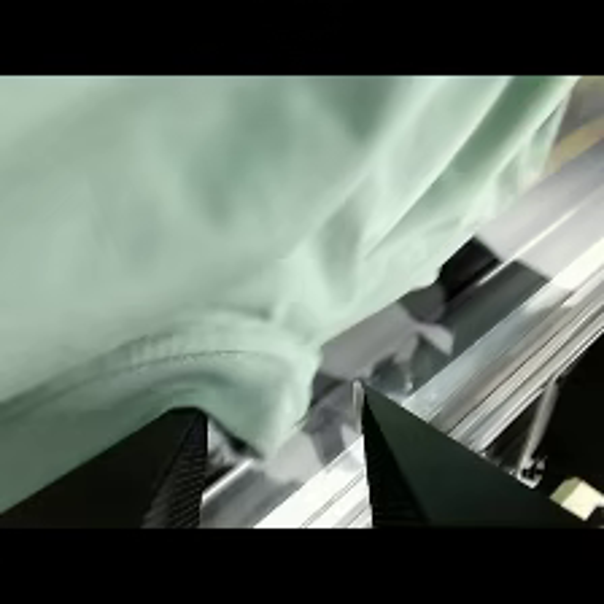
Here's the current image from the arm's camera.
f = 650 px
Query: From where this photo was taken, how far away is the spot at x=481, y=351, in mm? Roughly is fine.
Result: 420 millimeters.
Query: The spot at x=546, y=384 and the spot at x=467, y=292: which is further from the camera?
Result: The spot at x=546, y=384.
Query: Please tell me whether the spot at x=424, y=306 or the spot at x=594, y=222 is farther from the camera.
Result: The spot at x=594, y=222.
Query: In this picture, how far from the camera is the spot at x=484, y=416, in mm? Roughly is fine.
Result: 469 millimeters.
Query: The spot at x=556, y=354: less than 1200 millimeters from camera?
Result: Yes.
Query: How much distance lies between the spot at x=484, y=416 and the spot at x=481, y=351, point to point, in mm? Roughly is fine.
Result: 72 millimeters.
